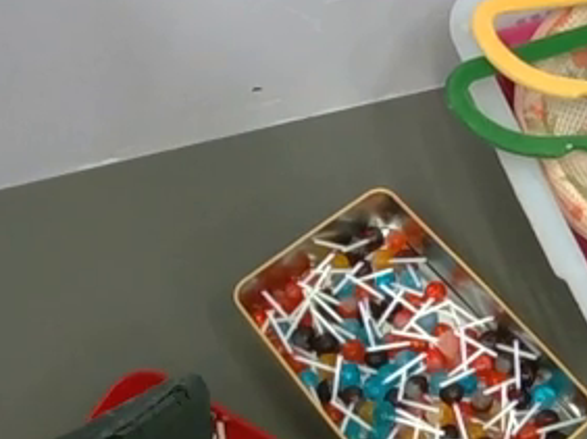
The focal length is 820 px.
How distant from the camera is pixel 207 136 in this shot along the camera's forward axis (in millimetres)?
599

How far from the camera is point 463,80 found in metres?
0.432

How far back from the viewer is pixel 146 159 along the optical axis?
60.3 centimetres

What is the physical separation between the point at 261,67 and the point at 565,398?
28.7 centimetres

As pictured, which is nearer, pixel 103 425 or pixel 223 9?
pixel 103 425

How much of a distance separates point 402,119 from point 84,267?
23.8 cm

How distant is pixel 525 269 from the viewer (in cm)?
50.8

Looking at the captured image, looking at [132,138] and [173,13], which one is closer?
[173,13]

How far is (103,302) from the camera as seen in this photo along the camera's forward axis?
0.547 metres

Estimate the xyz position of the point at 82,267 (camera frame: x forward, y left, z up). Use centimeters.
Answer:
(56.3, 13.6, -3.3)

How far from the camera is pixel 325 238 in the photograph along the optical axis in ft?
1.686

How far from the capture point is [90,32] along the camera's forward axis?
506mm

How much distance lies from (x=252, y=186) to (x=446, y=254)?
6.32 inches

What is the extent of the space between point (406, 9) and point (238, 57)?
0.366 ft

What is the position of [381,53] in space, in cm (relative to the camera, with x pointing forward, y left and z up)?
(55.8, -6.1, 11.2)

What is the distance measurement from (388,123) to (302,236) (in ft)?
0.438

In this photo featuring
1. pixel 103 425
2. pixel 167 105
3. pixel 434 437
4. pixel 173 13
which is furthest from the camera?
pixel 167 105

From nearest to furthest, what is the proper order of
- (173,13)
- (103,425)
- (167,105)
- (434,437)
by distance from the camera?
(103,425)
(434,437)
(173,13)
(167,105)

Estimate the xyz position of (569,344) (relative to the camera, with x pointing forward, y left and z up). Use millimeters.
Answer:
(477, -169, -76)

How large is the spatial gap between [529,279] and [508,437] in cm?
11.1

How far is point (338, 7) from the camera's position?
1.699ft

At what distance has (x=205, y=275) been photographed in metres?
0.545

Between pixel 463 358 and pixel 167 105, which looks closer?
pixel 463 358
